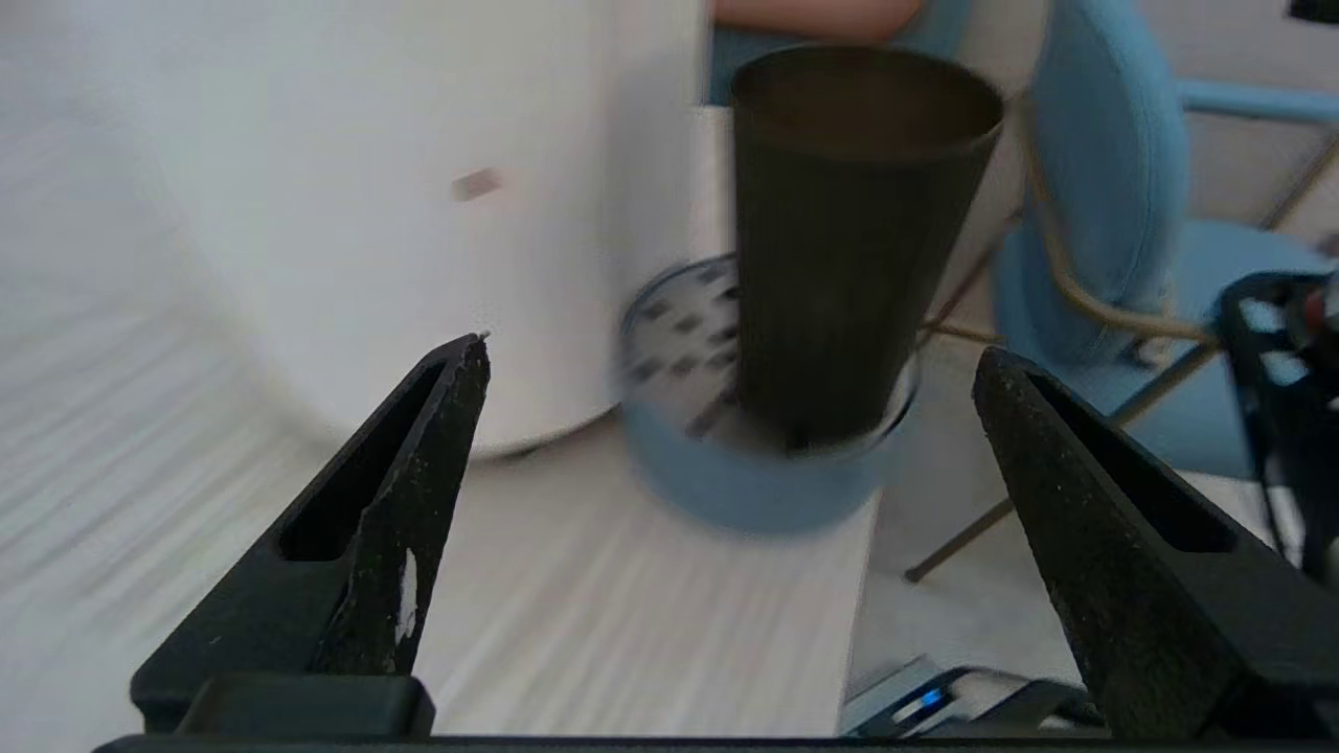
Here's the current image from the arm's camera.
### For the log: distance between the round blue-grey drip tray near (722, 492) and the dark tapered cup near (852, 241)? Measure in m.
about 0.120 m

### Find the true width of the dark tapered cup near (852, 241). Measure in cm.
about 6.6 cm

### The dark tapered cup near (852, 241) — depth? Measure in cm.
about 19.2 cm

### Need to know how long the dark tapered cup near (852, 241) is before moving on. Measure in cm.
about 13.2 cm

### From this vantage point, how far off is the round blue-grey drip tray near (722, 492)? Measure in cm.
about 27.3 cm

